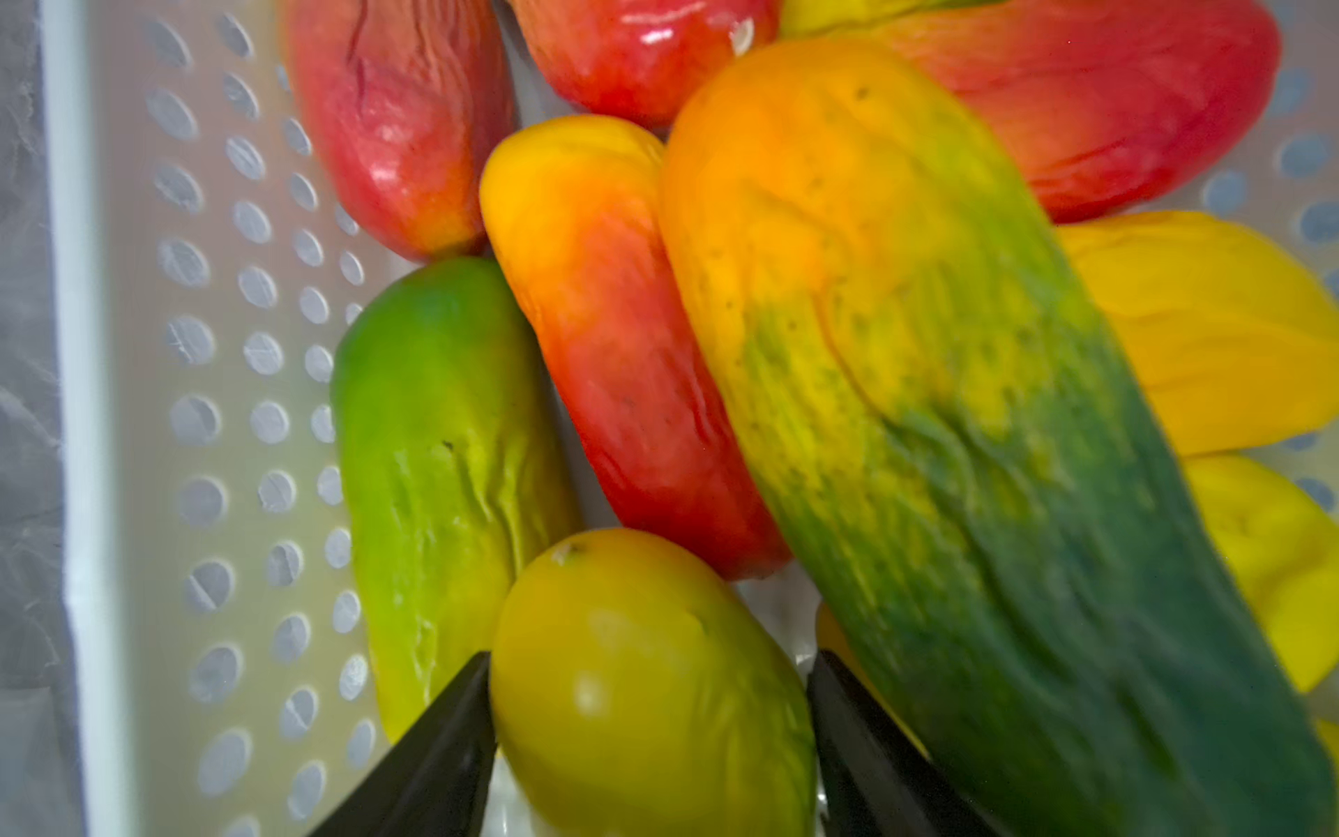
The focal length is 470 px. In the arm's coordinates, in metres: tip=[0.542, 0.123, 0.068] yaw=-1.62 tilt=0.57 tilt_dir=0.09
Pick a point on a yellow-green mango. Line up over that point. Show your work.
Yellow-green mango: at (636, 723)
Spot straight below the gripper: (659, 676)
Error right in the image ≈ -0.001 m
Error up in the image ≈ 0.005 m (measured in the arm's xy plane; from this camera angle, the point appears below the landing spot)
Image right, in the arm's axes = (cos(yaw), sin(yaw)) = (cos(-1.62), sin(-1.62)) = (-0.049, -0.999)
Image up, in the arm's axes = (-sin(yaw), cos(yaw)) = (0.999, -0.049)
Move = error right × image right + error up × image up = -0.001 × (-0.049, -0.999) + 0.005 × (0.999, -0.049) = (0.005, 0.001) m
New position = tip + move = (0.542, 0.123) + (0.005, 0.001) = (0.547, 0.124) m
Distance to move = √(0.005² + 0.001²) = 0.005 m
Already lined up (within 0.02 m)? 0.005 < 0.02, so yes
